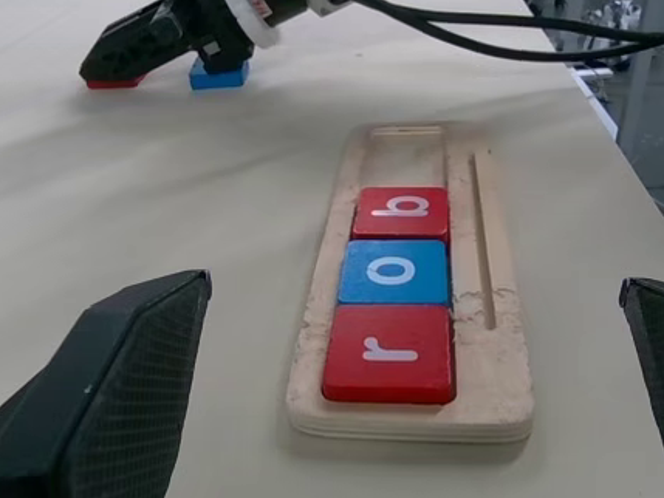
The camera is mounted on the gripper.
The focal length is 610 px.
is point 257,95 nearer to camera compared to point 119,384
Write 1 for yes and 0 for no. -> 0
Depth estimate for point 59,409, please. (in mm) Just the number. -> 61
At which pixel can you see a blue tile, and how far away, in mm? -> 225,79, 320mm
